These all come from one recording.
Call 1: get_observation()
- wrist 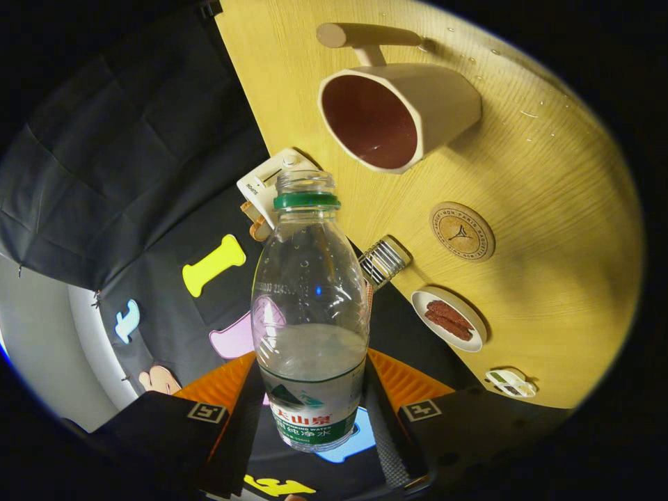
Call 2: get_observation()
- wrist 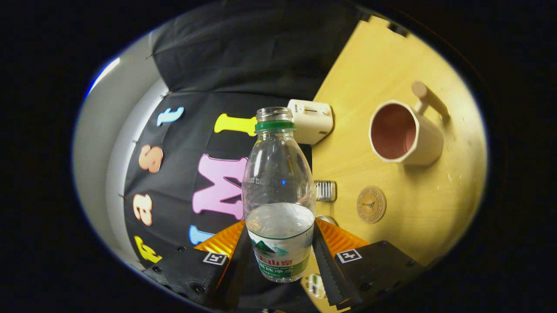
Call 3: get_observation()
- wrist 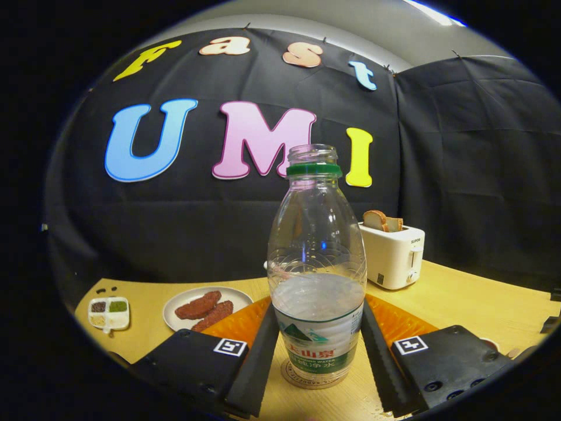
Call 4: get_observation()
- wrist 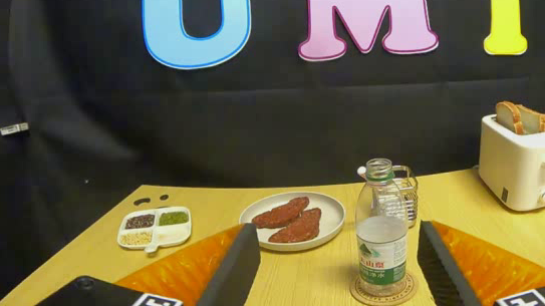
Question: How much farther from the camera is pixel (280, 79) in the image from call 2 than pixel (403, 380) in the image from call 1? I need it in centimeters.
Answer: 71.8cm

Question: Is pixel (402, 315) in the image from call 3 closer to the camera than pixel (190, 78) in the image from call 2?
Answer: yes

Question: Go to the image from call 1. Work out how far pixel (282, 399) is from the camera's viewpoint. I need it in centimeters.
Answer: 9.2cm

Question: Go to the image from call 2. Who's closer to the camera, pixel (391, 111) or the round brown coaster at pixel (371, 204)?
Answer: pixel (391, 111)

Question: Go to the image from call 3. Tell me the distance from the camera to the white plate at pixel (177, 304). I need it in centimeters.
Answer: 32.9cm

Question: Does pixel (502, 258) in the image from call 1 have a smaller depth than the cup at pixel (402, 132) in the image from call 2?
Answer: no

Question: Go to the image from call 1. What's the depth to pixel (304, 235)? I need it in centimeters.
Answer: 10.0cm

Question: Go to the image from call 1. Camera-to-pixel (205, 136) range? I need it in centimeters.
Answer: 68.5cm

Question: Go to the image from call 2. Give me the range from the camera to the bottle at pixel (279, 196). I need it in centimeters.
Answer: 9.7cm

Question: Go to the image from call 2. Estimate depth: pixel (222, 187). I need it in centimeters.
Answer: 62.9cm

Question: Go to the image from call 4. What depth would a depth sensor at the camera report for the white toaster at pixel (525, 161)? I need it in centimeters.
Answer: 43.1cm

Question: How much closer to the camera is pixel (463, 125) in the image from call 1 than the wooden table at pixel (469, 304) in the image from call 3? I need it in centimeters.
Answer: 8.7cm

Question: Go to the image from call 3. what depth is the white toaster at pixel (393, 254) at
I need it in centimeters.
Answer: 34.9cm

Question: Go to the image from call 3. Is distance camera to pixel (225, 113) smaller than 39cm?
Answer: no

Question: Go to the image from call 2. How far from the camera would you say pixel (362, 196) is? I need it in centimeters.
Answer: 30.2cm

